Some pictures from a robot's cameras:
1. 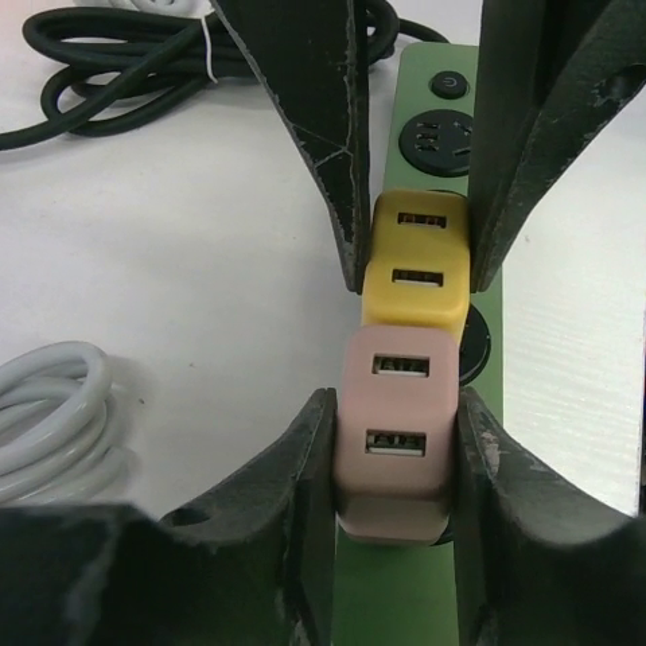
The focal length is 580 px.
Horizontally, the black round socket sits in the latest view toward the right.
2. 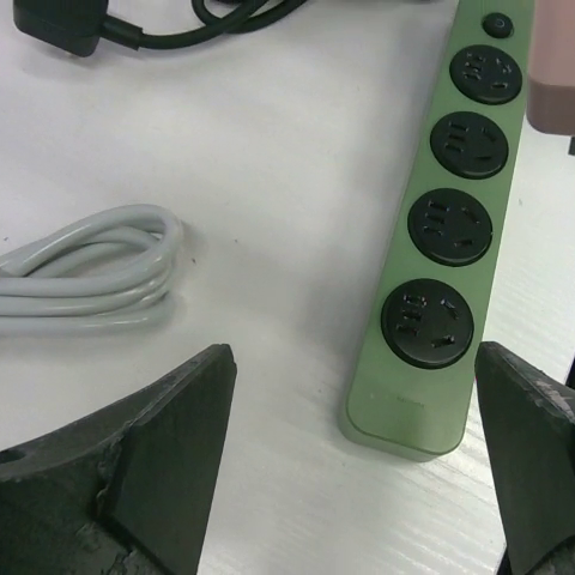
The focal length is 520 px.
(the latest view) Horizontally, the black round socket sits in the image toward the right.
